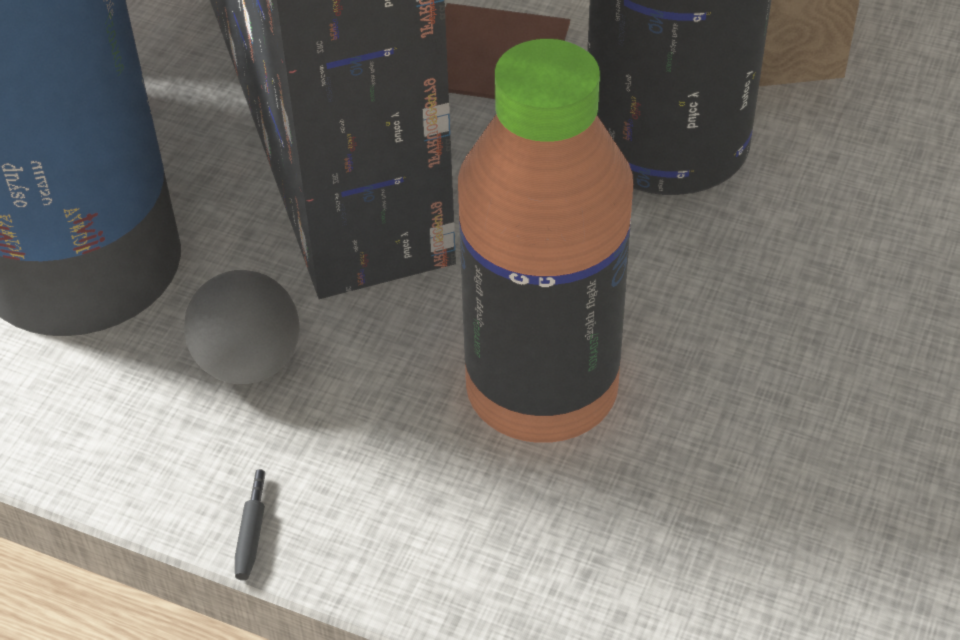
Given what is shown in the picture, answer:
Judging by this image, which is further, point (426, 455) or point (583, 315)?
point (426, 455)

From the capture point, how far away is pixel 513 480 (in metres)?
0.55

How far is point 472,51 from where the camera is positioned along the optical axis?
27.17 inches

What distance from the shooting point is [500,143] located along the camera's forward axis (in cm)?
47.9

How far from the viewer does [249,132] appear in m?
0.66

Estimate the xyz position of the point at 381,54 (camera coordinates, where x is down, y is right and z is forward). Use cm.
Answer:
(-8.6, -3.2, 52.7)

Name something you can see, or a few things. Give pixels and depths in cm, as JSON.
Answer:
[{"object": "bottle", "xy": [544, 249], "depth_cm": 48.5}]

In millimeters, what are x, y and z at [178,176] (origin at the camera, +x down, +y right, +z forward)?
(-57, -119, 647)

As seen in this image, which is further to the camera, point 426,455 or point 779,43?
point 779,43

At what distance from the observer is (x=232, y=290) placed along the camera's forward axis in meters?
0.55

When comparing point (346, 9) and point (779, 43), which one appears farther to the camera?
point (779, 43)

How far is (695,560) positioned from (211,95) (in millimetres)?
292

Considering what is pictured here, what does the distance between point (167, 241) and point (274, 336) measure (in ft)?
0.24

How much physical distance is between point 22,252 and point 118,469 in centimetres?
8.2

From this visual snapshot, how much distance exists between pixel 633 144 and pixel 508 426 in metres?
0.13

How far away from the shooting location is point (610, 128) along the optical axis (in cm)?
61.8

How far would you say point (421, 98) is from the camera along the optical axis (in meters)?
0.55

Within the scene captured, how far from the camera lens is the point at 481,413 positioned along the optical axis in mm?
563
